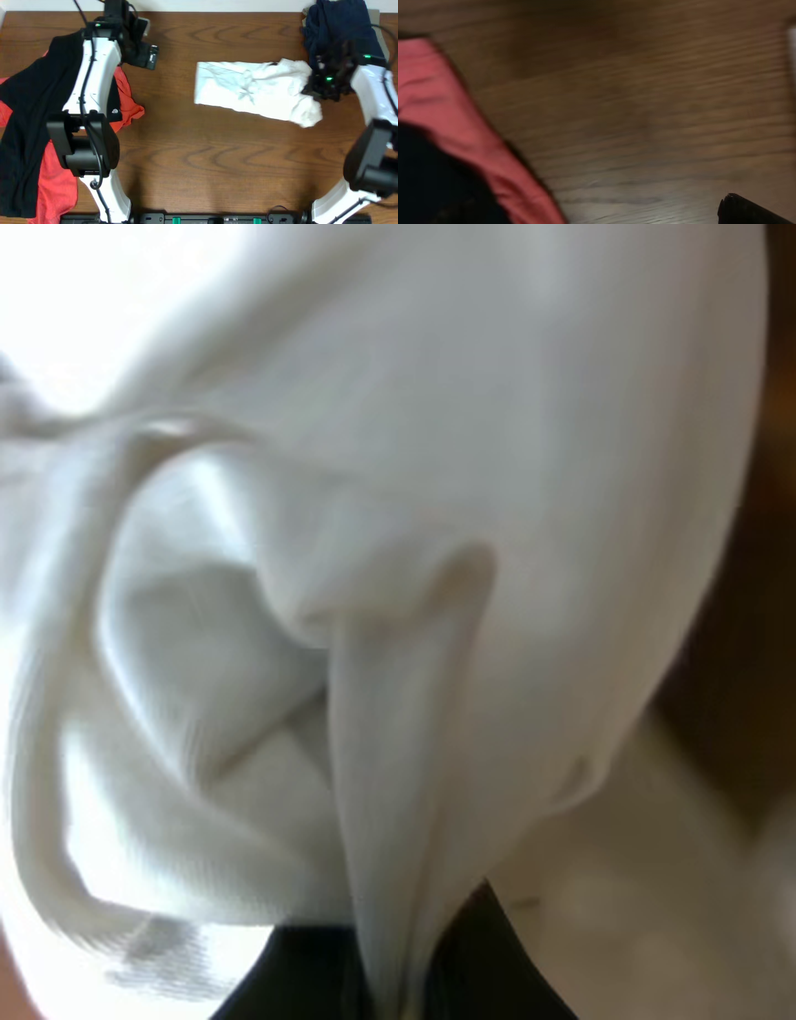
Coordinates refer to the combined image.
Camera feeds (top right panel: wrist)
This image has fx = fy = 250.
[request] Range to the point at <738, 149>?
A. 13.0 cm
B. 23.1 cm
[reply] B
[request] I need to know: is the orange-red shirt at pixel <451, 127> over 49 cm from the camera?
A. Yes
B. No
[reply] B
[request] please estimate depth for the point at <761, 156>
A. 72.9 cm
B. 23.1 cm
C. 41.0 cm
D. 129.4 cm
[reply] B
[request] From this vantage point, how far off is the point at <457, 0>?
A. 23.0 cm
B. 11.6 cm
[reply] A
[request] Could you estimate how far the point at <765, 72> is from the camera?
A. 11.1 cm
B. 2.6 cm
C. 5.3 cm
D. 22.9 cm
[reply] D
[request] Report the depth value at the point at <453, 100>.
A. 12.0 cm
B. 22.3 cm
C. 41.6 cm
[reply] B
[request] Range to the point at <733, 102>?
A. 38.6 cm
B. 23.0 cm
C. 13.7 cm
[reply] B
